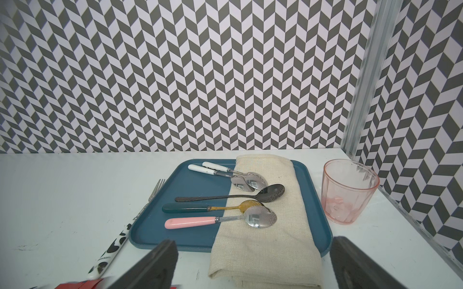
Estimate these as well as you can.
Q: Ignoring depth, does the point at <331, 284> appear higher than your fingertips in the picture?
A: no
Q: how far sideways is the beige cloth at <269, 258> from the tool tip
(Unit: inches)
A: right by 1.3 inches
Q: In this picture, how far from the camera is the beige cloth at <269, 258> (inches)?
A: 8.2 inches
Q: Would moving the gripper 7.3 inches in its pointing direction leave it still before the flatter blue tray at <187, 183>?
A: yes
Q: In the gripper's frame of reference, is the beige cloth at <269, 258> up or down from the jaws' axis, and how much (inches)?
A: down by 4.8 inches
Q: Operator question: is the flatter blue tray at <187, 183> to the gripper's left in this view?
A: yes
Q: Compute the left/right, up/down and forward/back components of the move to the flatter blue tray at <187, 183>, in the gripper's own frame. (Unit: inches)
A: left by 5.0 inches, down by 5.7 inches and forward by 9.4 inches
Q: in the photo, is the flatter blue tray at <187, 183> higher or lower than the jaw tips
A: higher
